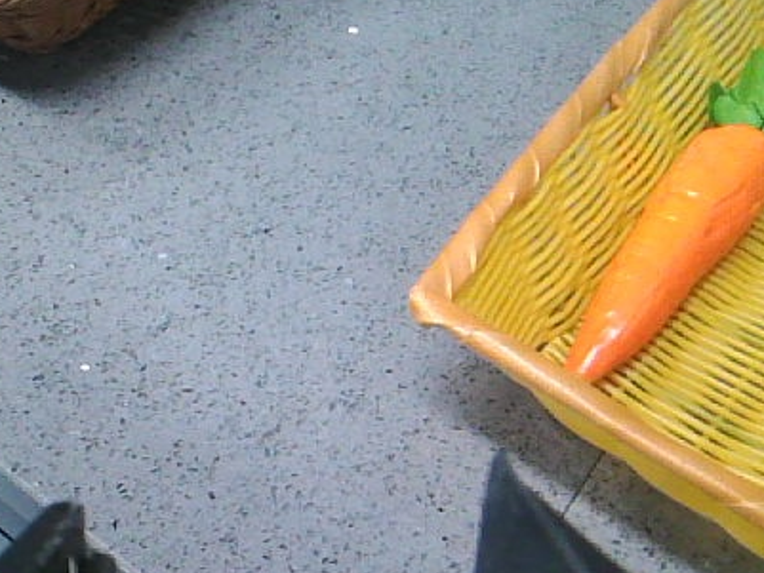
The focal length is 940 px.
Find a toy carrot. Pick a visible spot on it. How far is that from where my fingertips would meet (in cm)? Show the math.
Where the fingertips would meet: at (294, 564), depth ≈ 11.7 cm
Toy carrot: at (705, 204), depth ≈ 36.1 cm
Forward = object depth - fingertip depth = 36.1 - 11.7 = 24.4 cm
Right of the fingertips ≈ 16.4 cm
Down from the fingertips ≈ -7.1 cm
Straight-line distance = √(forward² + right² + down²) = √(24.4² + 16.4² + (-7.1)²) = 30.2 cm
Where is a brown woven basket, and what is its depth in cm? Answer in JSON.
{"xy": [29, 0], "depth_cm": 41.0}
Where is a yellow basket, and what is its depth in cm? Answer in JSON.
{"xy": [747, 414], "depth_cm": 34.3}
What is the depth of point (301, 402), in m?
0.356
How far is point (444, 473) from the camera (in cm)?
33.8
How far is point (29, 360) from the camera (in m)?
0.369
